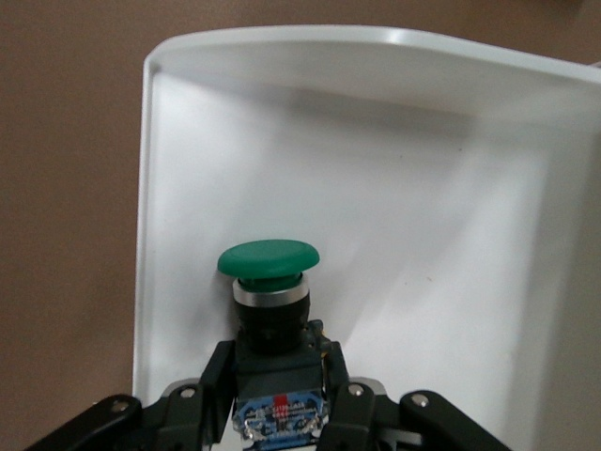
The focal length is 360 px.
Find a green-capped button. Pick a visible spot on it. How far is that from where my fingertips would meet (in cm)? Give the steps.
Where the fingertips would meet: pixel (278, 359), depth ≈ 16.4 cm
Green-capped button: pixel (268, 265), depth ≈ 13.1 cm
Ahead = object depth − fingertip depth = 13.1 − 16.4 = -3.3 cm
Right of the fingertips ≈ -0.2 cm
Down from the fingertips ≈ -4.6 cm
Distance = √(ahead² + right² + down²) = √((-3.3)² + (-0.2)² + (-4.6)²) = 5.7 cm
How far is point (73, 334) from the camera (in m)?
0.221
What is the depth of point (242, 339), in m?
0.144
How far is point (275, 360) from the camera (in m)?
0.134
